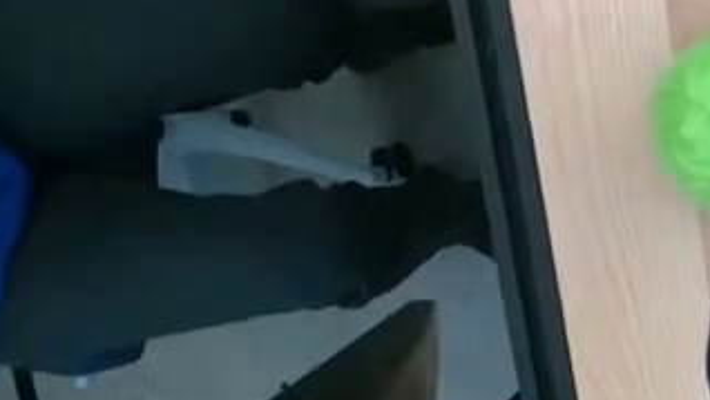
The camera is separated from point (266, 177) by 119 centimeters.
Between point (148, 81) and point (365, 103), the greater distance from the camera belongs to point (365, 103).
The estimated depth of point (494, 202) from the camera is 22 centimeters.
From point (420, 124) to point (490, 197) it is 87 centimeters.
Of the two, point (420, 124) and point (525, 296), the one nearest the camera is point (525, 296).
